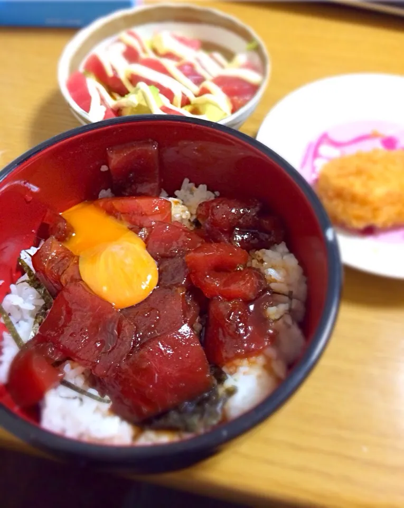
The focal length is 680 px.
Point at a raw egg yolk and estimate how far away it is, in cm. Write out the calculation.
Position in the image: (110, 256)
Endpoints: (72, 207), (143, 299)
Apparent size = √((143 - 72)² + (299 - 207)²) = 116 px
Physical size ≈ 4.4 cm
Distance = focal length × physical size / apparent size = 680 × 4.4 / 116 = 25.8 cm
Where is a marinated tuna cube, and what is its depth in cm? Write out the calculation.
Position in the image: (160, 375)
Endpoints: (112, 409), (201, 347)
Apparent size = √((201 - 112)² + (409 - 347)²) = 108 px
Physical size ≈ 3.7 cm
Distance = focal length × physical size / apparent size = 680 × 3.7 / 108 = 23.3 cm
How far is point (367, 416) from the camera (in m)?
0.247
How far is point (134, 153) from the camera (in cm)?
26.5
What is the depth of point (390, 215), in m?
0.282
